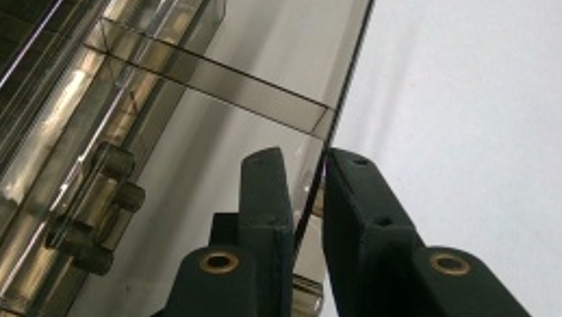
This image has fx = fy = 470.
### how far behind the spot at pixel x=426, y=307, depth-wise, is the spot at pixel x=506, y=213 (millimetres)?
159 mm

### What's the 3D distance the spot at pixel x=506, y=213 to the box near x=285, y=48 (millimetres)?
133 mm

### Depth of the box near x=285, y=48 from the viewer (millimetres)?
237 mm

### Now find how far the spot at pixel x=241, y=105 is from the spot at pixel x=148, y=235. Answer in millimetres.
73 mm

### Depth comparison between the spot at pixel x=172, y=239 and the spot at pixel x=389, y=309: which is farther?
The spot at pixel x=172, y=239

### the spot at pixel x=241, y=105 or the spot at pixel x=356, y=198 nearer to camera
The spot at pixel x=356, y=198

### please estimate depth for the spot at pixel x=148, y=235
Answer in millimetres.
191 mm

